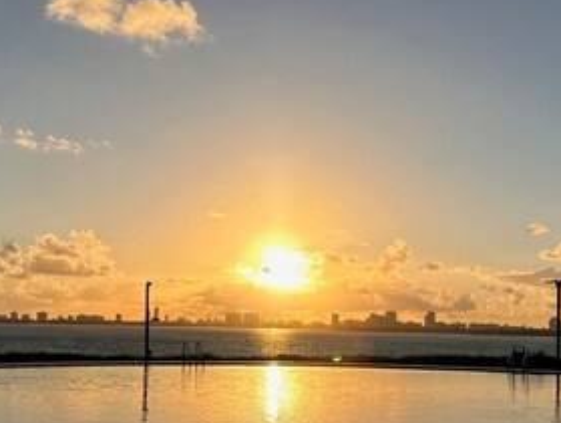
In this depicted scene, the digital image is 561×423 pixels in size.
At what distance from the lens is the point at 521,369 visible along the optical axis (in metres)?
40.8

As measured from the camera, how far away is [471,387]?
1220 inches

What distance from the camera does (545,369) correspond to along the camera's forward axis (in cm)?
4134

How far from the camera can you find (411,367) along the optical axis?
43.1 meters

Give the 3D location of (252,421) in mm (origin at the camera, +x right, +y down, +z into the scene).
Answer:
(-620, 4632, 18925)

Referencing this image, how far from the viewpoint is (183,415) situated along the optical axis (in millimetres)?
19852

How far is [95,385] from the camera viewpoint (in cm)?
2881

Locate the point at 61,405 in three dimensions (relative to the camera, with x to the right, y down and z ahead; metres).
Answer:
(-5.46, 4.85, 21.63)

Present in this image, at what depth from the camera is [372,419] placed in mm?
19757

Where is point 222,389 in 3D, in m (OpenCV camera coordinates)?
(-1.90, 5.82, 28.18)

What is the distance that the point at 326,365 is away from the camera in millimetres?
44918

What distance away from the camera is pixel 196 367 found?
40803mm
